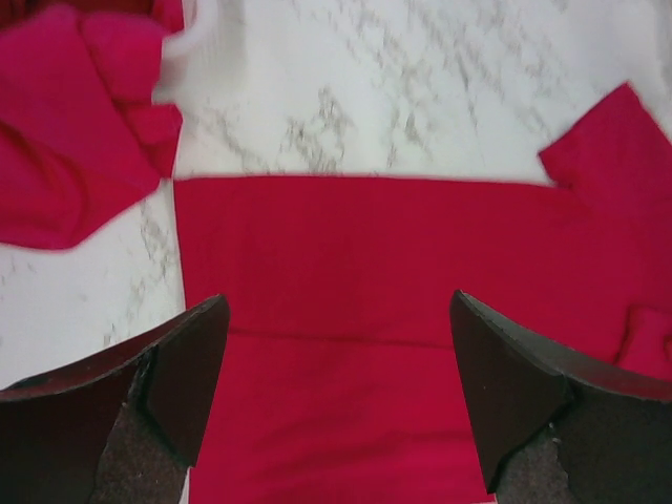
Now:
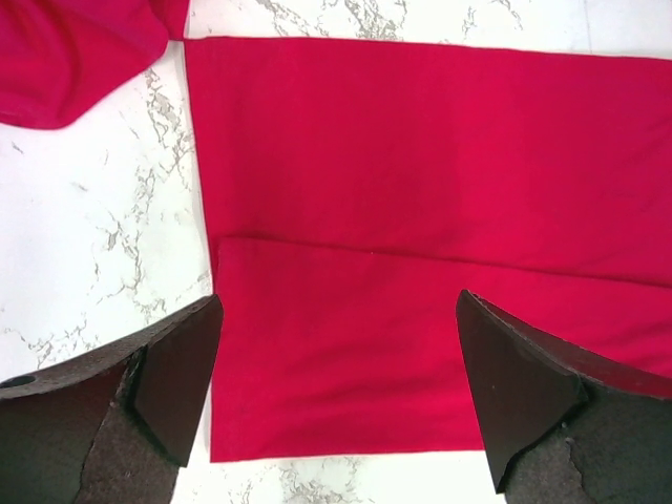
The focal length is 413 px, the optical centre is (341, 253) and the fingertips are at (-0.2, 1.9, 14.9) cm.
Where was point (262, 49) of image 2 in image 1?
[233, 184]
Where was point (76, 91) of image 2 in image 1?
[84, 221]
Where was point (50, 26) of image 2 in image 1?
[69, 176]
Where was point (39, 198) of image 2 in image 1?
[47, 308]
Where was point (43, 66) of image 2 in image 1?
[60, 204]
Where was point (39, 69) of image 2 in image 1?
[56, 206]
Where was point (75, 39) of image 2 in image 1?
[86, 182]
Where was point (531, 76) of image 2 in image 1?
[443, 196]
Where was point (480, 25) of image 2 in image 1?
[400, 160]
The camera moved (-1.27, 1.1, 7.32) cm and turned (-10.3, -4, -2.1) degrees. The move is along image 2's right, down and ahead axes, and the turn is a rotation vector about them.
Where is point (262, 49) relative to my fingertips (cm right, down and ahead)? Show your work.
In image 1: (233, 184)
Lens distortion: small
With the camera's turn undone = (233, 184) rotated by (10.3, 4, 2.1) degrees = (263, 103)
Shift in y = 103 - 49 = 54 px
Pixels from centre = 103 - 253 = -150 px
Depth = (focal length × move down - pixels from centre × move ahead) / shift = (413 × 1.1 - (-150) × 7.32) / 54 = (454.3 - (-1098)) / 54 = 1552.3 / 54 = 28.7 cm
Right of the camera ≈ -5.6 cm
Down from the camera ≈ -14.3 cm
From the fingertips = (right, down, depth) - fingertips = (-5.6, -14.3, 28.7) - (-0.2, 1.9, 14.9) = (-5.4, -16.2, 13.8) cm
If I closed now, would that point be between the fingertips? no
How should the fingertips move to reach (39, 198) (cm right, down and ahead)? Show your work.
In image 1: (47, 308)
Lens distortion: small
With the camera's turn undone = (47, 308) rotated by (10.3, 4, 2.1) degrees = (89, 223)
Shift in x = 89 - 39 = 50 px
Pixels from centre = 89 - 341 = -252 px
Depth = (focal length × move right - pixels from centre × move ahead) / shift = (413 × (-1.27) - (-252) × 7.32) / 50 = (-524.51 - (-1844.64)) / 50 = 1320.13 / 50 = 26.4 cm
Right of the camera ≈ -19.6 cm
Down from the camera ≈ -3.6 cm
From the fingertips = (right, down, depth) - fingertips = (-19.6, -3.6, 26.4) - (-0.2, 1.9, 14.9) = (-19.4, -5.5, 11.5) cm
If I closed now, would that point be between the fingertips? no
